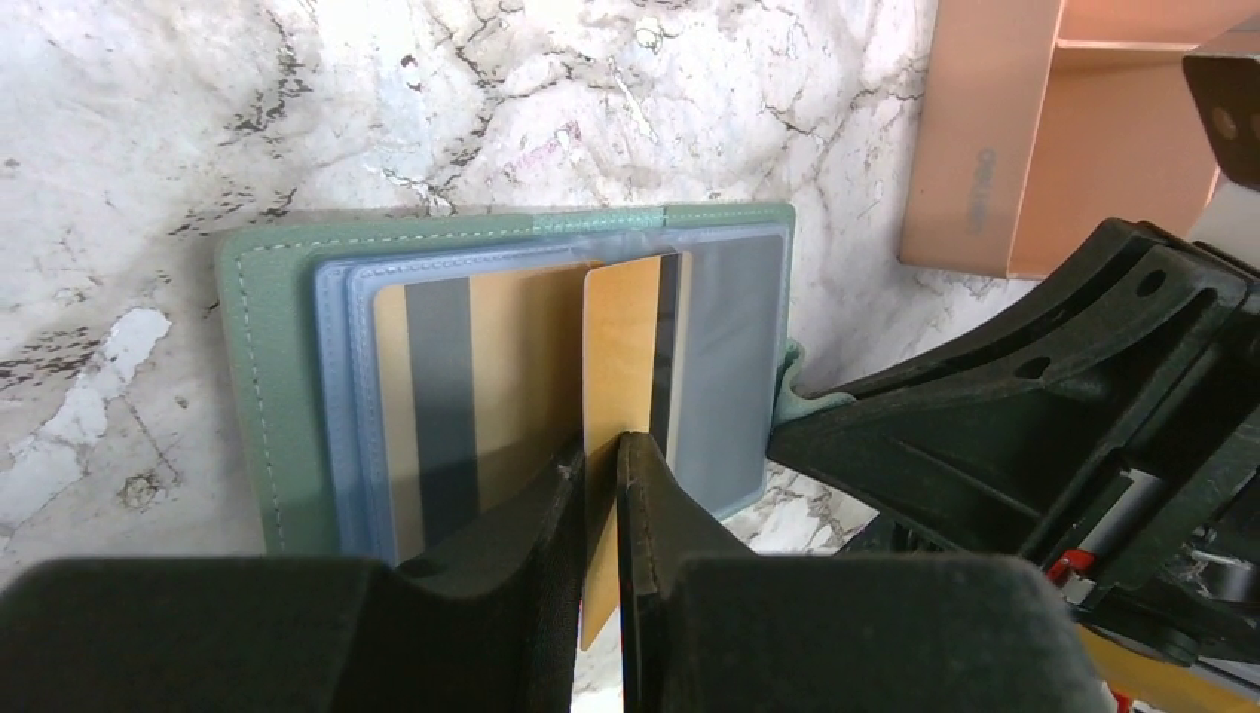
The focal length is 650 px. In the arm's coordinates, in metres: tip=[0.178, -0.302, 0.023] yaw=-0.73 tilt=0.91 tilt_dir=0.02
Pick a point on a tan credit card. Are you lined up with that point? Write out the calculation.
Tan credit card: pixel (621, 345)
Spot straight below the gripper: (559, 424)
Offset right in the image ≈ 0.006 m
Offset up in the image ≈ 0.023 m
Image right, in the arm's axes = (cos(yaw), sin(yaw)) = (cos(-0.73), sin(-0.73)) = (0.745, -0.667)
Image up, in the arm's axes = (-sin(yaw), cos(yaw)) = (0.667, 0.745)
Move = offset right × image right + offset up × image up = 0.006 × (0.745, -0.667) + 0.023 × (0.667, 0.745) = (0.020, 0.013) m
New position = tip + move = (0.178, -0.302) + (0.020, 0.013) = (0.198, -0.289) m
Length of the move = √(0.020² + 0.013²) = 0.024 m
Lined up (within 0.02 m)? 0.024 ≥ 0.02, so no
